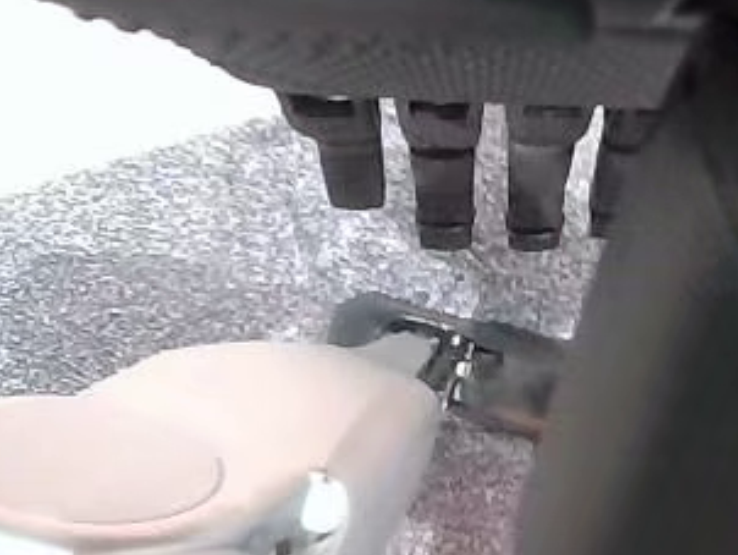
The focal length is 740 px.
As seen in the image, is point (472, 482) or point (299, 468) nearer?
point (299, 468)

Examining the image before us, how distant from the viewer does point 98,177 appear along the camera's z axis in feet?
1.720

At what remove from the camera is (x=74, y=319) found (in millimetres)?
526

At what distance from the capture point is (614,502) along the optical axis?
0.224 ft

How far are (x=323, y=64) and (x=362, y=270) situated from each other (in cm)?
42.4

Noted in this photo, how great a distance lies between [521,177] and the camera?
19.0cm

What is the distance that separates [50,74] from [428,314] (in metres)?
0.294

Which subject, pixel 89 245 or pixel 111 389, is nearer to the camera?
pixel 111 389

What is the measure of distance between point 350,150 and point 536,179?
1.91 inches

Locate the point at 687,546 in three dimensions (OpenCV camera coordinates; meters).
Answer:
(0.029, 0.024, 0.063)

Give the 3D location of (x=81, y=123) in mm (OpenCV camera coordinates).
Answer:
(-185, -101, 525)

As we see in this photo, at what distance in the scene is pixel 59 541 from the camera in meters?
0.156

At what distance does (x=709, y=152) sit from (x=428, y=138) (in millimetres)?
145

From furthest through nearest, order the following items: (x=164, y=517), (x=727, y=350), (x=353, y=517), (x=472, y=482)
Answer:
(x=472, y=482), (x=353, y=517), (x=164, y=517), (x=727, y=350)

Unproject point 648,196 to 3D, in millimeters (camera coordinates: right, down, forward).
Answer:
(25, -7, 64)

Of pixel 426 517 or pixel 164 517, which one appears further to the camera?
pixel 426 517

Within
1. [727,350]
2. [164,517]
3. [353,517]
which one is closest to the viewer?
[727,350]

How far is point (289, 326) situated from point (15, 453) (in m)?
0.344

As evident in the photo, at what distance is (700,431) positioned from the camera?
0.060 meters

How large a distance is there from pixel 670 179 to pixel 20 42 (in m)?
0.550

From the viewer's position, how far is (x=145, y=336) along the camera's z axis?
0.521 metres

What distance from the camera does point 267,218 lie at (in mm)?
514

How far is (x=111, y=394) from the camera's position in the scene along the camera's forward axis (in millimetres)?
210
